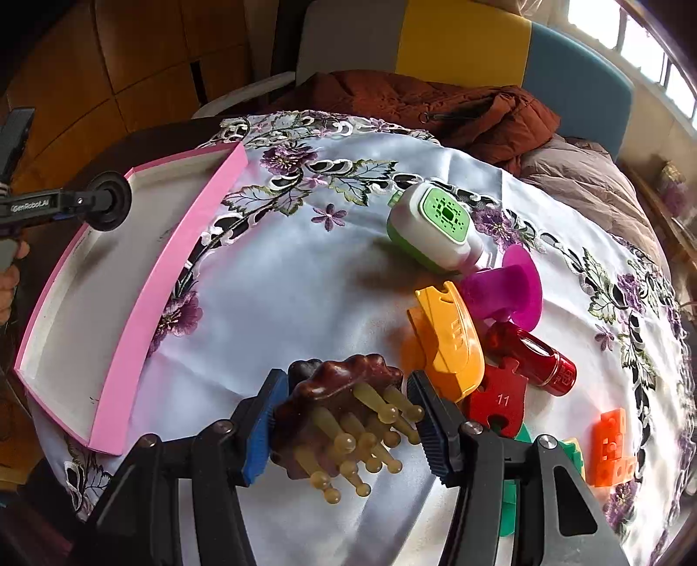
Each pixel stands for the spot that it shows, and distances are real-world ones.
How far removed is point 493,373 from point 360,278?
0.10 m

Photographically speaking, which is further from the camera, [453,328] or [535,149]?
[535,149]

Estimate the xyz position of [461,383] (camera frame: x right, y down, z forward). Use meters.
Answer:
(0.056, 0.039, 0.120)

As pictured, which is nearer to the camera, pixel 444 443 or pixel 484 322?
pixel 444 443

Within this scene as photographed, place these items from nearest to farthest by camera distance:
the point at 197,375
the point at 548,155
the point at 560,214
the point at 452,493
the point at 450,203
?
the point at 452,493 < the point at 197,375 < the point at 450,203 < the point at 560,214 < the point at 548,155

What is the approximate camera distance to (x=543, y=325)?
163 mm

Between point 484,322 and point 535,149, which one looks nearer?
point 484,322

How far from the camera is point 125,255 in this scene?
0.19 metres

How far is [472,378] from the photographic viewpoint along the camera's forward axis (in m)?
0.12

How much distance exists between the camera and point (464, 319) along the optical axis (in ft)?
0.45

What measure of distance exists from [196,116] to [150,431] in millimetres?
773

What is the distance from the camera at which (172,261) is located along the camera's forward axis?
16.1cm

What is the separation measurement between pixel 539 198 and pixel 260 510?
39.4 centimetres

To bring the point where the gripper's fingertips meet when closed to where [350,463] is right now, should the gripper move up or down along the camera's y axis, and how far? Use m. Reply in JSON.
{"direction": "down", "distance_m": 0.018}

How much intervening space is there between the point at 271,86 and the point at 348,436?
1.00m

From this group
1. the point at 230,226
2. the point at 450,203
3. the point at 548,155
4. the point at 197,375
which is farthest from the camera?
the point at 548,155

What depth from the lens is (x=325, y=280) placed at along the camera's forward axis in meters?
0.18

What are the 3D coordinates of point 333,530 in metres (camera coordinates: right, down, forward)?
(-0.007, 0.113, 0.099)

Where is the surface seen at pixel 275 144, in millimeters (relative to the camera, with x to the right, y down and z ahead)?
(-89, -200, 283)

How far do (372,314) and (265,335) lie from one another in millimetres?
66

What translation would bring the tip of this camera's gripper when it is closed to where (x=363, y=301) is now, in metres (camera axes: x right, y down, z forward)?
(0.010, -0.039, 0.040)

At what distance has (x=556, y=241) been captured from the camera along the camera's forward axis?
21.1 cm

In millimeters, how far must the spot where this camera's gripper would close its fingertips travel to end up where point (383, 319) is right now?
49

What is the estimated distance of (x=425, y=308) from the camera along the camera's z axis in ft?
0.47

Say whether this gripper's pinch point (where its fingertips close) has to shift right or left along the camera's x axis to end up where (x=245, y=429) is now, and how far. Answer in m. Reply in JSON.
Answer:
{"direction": "left", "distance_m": 0.032}

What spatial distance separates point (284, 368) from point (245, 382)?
2.4 centimetres

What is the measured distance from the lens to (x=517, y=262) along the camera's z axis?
140 mm
